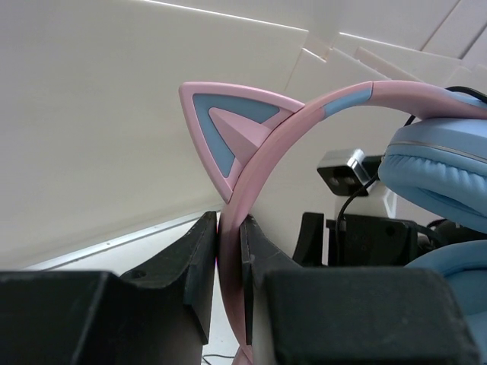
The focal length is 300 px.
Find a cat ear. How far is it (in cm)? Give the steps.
Location: (230, 118)
Endpoints: (180, 87), (258, 148)
Apparent size = √((258 - 180)² + (148 - 87)²) = 99 px
Real size ≈ 4.2 cm
Distance from the camera = focal length × real size / apparent size = 300 × 4.2 / 99 = 12.7 cm
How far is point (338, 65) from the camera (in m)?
0.676
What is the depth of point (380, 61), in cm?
70.5
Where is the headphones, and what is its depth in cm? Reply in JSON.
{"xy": [242, 127], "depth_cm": 12.8}
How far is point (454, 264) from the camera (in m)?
0.176
